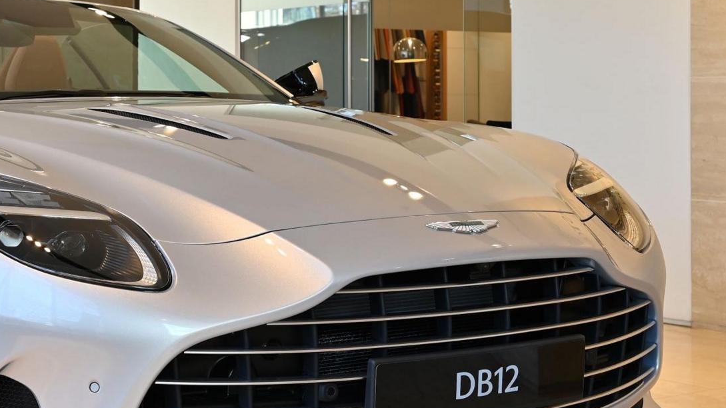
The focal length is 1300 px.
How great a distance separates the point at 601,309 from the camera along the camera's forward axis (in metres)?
2.23

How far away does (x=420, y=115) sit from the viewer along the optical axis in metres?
6.72

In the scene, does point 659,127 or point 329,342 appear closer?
point 329,342

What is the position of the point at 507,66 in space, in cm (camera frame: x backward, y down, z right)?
(-609, -65, 68)

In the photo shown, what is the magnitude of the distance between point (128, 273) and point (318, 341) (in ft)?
0.94

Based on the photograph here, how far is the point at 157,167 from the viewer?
80.1 inches

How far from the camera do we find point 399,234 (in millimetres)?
1962

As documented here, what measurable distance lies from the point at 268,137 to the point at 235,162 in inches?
8.3

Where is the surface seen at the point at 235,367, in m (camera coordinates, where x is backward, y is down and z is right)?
(-1.84, 0.23, -0.18)

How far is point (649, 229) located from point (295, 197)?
0.83 m

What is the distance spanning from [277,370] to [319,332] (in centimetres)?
8

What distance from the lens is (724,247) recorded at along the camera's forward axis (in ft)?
16.9

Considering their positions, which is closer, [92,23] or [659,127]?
[92,23]

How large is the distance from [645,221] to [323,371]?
0.91 meters

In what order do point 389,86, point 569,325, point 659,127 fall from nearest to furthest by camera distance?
point 569,325, point 659,127, point 389,86

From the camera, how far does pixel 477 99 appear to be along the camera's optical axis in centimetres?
631

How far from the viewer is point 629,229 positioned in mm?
2387

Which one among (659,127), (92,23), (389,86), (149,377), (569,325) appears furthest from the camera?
(389,86)

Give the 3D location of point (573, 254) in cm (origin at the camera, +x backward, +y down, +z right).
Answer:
(-213, 8, 34)

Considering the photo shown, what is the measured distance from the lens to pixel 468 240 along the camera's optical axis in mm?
2011

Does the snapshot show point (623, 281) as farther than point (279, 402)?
Yes

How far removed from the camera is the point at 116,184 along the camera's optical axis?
6.44ft

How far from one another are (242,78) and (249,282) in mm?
1425
